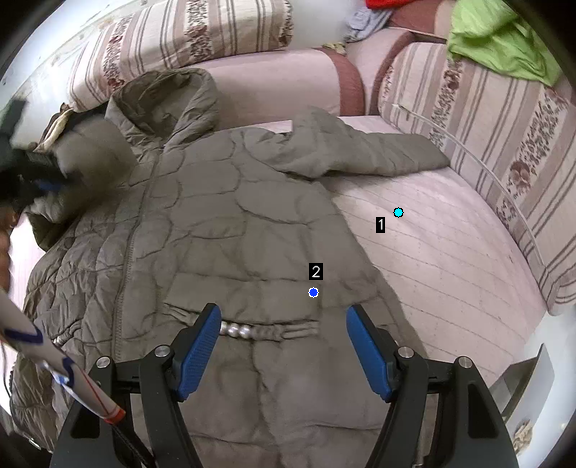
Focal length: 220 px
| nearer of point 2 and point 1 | point 2 |
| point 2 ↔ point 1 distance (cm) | 20.7 |
